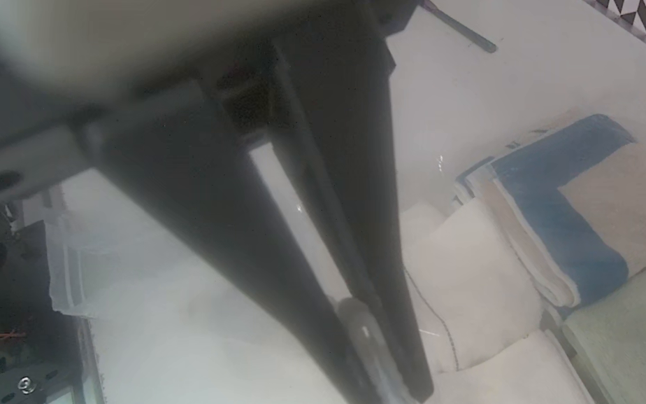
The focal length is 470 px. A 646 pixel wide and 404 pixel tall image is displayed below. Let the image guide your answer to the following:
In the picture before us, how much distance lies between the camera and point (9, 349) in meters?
0.452

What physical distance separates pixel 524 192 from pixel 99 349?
416mm

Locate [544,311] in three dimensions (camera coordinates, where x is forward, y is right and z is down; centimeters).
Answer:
(36.5, 18.7, 8.6)

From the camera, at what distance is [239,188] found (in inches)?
3.57

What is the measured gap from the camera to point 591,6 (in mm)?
632

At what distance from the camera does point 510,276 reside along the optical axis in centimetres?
39.1

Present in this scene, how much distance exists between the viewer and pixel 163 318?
1.473ft

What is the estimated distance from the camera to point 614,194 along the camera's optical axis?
428mm

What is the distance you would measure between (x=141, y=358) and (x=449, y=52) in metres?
0.489

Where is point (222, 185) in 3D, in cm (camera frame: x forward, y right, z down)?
(9.0, -1.7, -0.2)

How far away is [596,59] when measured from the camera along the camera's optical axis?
0.566 m

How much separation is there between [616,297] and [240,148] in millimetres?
389

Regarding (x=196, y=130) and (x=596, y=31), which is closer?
(x=196, y=130)

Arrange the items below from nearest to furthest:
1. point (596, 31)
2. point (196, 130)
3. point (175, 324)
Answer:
point (196, 130) < point (175, 324) < point (596, 31)

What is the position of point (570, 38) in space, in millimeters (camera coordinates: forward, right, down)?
(600, 332, -204)

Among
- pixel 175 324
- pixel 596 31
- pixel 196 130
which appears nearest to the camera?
pixel 196 130

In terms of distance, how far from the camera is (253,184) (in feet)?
0.302

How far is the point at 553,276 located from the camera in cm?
38.3

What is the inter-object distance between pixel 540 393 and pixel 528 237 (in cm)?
14.0

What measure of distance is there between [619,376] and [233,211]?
0.358 meters

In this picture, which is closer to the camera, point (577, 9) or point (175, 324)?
point (175, 324)

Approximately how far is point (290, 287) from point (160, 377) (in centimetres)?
36.2
